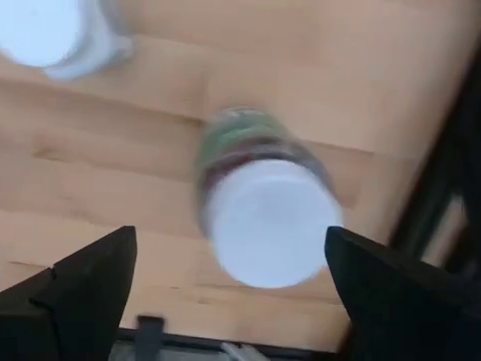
Q: Robot self-check: advance 4.8 centimeters in gripper direction; still short of the white-capped bottle located at (272, 213)? True or false?
A: false
Q: Left or right: which way must the jaws travel to line up with the white-capped bottle located at (272, 213)? Tell me briefly.
A: Should be right.
